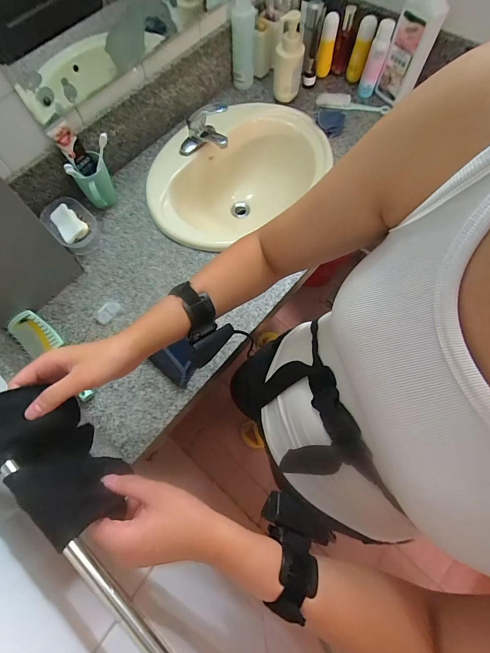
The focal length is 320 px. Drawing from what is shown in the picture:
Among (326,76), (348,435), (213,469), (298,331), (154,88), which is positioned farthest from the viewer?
(213,469)

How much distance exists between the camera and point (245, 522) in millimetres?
1187

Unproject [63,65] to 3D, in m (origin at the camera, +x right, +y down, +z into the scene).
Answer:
(-0.553, -0.793, 0.921)

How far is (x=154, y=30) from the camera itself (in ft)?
3.11

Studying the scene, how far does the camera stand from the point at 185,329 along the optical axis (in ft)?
1.28

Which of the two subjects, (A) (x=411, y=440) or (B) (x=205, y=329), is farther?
(B) (x=205, y=329)

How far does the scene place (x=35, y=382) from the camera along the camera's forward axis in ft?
1.01

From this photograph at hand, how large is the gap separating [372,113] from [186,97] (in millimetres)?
523

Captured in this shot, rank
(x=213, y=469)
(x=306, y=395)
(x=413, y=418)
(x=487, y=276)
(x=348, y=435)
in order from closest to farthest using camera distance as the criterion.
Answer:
(x=487, y=276), (x=413, y=418), (x=348, y=435), (x=306, y=395), (x=213, y=469)

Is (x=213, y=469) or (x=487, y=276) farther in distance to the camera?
(x=213, y=469)

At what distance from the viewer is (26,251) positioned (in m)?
0.59

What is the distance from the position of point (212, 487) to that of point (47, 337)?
2.899 ft

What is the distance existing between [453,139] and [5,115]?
743 millimetres

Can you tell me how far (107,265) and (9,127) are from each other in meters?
0.31

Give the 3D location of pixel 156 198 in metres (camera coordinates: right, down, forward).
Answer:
(-0.227, -0.326, 0.792)

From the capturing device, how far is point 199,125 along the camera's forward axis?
800 mm

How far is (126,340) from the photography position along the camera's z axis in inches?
13.17

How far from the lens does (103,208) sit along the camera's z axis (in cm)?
78.4

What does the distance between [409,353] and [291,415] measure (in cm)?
20.3

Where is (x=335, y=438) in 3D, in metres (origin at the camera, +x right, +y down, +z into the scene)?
(0.102, 0.127, 0.367)

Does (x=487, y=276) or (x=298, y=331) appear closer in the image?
(x=487, y=276)

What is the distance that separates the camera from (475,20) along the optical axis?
30.61 inches
